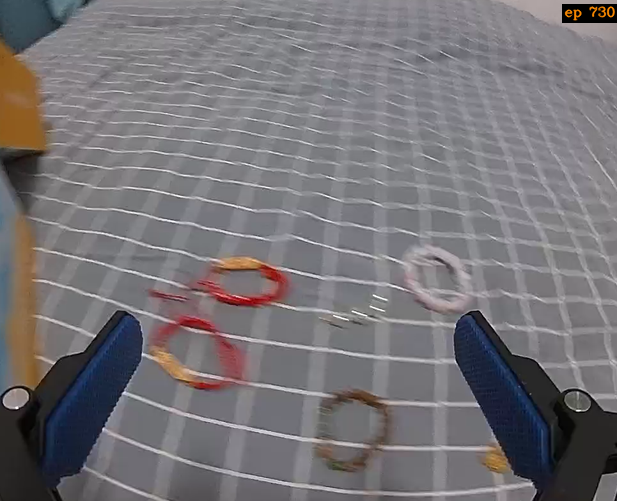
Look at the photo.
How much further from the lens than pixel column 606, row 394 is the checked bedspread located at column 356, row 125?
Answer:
27.0 cm
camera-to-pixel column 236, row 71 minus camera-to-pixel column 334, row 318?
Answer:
32.6 cm
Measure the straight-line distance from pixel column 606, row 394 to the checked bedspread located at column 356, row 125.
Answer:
46.8 cm
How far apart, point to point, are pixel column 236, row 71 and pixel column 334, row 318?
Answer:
52.2 cm
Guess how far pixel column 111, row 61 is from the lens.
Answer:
68.0 cm
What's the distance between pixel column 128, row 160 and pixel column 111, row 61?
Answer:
40.3 cm
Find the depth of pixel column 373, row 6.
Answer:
82.6 cm
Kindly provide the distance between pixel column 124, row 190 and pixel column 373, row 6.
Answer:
76.9 cm
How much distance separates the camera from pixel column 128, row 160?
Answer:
45.3 cm
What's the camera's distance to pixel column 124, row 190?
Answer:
41.4 cm
